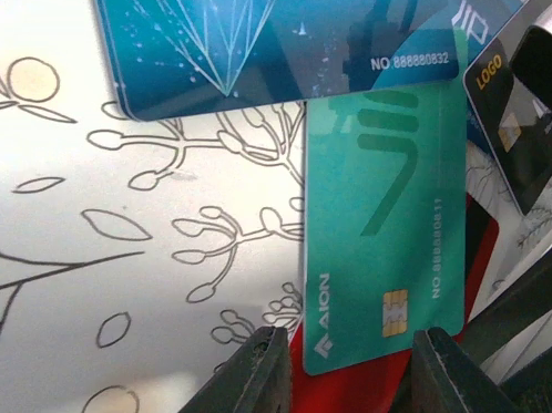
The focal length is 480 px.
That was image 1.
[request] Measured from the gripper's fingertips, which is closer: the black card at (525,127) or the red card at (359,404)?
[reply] red card
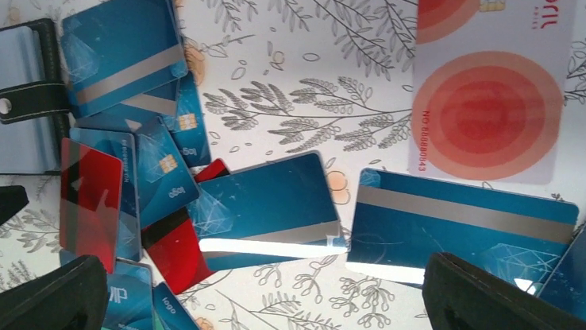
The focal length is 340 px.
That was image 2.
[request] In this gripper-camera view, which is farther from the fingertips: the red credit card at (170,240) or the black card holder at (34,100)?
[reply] black card holder
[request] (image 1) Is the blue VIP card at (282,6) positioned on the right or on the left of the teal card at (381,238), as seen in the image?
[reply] left
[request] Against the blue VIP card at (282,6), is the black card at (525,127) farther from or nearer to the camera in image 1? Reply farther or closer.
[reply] farther
